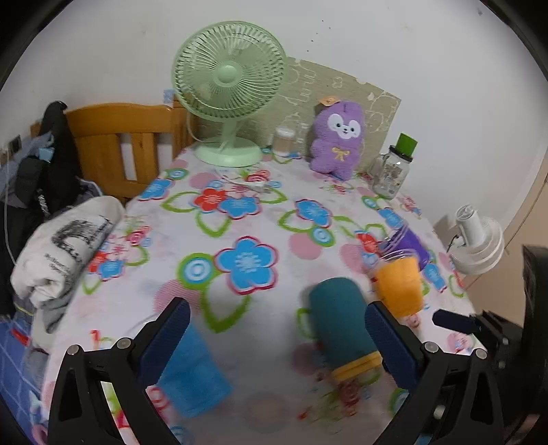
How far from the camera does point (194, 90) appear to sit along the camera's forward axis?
297 mm

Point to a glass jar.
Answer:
(391, 173)

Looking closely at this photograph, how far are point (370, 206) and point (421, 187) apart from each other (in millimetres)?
380

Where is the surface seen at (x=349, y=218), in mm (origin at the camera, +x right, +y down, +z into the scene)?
(147, -41, 405)

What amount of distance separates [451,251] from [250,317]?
84.4cm

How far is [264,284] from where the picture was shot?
0.843 ft

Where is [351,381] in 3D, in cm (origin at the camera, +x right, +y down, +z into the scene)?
(8.3, 15.9, 18.4)

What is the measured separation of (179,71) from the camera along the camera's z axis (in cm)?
26.9

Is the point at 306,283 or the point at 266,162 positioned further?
the point at 266,162

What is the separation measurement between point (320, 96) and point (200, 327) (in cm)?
59.2

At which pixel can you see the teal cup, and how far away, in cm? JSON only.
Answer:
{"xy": [343, 326], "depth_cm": 18.3}

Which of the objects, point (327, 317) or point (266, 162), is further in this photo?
point (266, 162)

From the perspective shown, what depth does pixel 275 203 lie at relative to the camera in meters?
0.384

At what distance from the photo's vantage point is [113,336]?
158 mm

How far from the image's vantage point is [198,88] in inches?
11.56

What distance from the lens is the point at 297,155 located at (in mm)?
590

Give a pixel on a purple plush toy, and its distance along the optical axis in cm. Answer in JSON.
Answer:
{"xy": [337, 139], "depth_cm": 46.9}

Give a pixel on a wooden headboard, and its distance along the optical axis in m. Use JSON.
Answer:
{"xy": [116, 147], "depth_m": 0.519}

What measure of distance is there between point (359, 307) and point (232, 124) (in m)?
0.461

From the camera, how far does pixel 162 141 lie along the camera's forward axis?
547mm

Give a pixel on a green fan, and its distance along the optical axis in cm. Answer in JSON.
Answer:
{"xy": [227, 86], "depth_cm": 29.2}

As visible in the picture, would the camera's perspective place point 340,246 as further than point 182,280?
Yes
